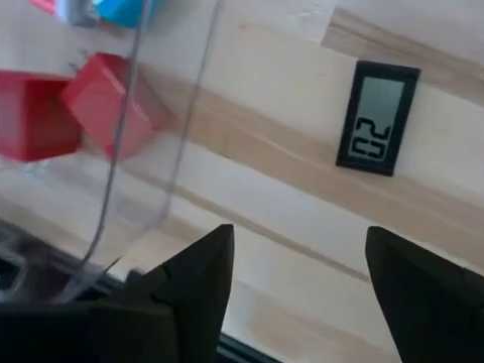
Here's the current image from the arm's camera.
What distance is the black digital clock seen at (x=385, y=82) from the camera at? (Unit: cm) Leave out the unit.

18.9

In the gripper's frame, what is the left/right and up/down move toward the black digital clock? (Unit: cm) Leave out the unit. Positive means right and down.

[5.7, -4.4]

